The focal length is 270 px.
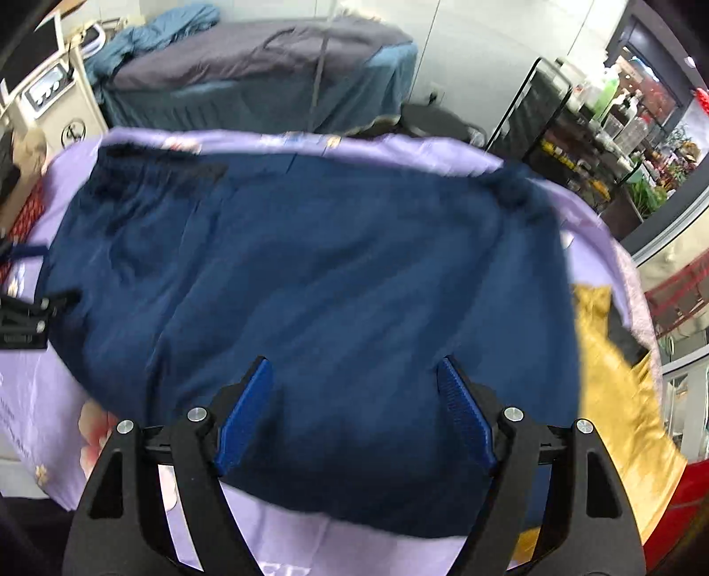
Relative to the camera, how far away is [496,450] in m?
0.059

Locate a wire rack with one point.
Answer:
(576, 133)

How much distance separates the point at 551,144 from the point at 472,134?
0.428 m

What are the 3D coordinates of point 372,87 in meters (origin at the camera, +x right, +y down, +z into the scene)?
(0.054, -0.627, 0.685)

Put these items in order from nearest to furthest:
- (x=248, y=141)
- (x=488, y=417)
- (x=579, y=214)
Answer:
(x=488, y=417)
(x=579, y=214)
(x=248, y=141)

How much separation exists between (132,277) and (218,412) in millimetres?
223

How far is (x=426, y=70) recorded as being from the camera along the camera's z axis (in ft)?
3.349

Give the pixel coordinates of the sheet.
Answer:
[310, 545]

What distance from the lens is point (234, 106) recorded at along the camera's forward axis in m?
0.741

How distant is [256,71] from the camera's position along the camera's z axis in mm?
598

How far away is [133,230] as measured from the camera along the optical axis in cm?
22.2

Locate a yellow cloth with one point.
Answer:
(621,399)

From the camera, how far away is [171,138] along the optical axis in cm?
39.8

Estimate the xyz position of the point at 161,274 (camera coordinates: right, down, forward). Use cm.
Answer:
(-18.2, -1.3, 21.0)

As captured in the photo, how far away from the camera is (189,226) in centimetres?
23.5

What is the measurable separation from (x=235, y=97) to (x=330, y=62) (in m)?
0.366

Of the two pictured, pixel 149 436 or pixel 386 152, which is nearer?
pixel 149 436

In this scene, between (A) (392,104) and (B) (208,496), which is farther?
(A) (392,104)

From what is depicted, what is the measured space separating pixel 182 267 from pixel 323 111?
75.4 cm

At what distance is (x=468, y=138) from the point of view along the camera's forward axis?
918 millimetres
